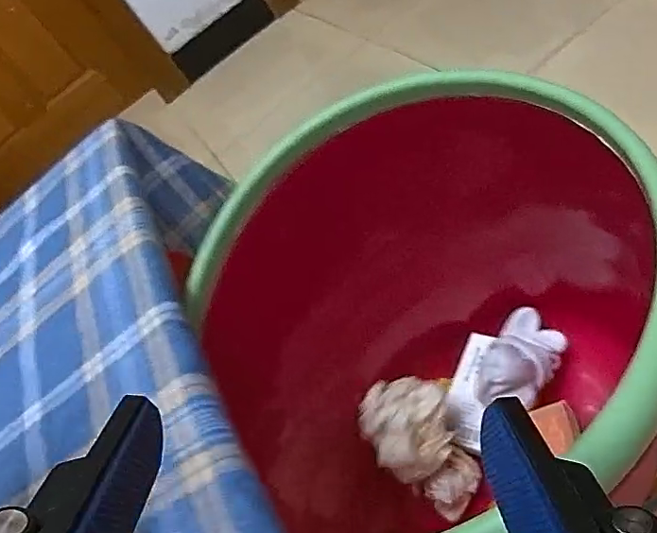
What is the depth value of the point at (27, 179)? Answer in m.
~1.909 m.
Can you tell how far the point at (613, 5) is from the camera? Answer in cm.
~108.3 cm.
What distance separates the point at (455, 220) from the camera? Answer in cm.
~35.1 cm.
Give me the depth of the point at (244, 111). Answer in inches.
~59.1 in.
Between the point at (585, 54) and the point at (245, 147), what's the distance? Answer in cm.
~81.2 cm.
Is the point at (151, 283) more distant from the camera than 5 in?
Yep.
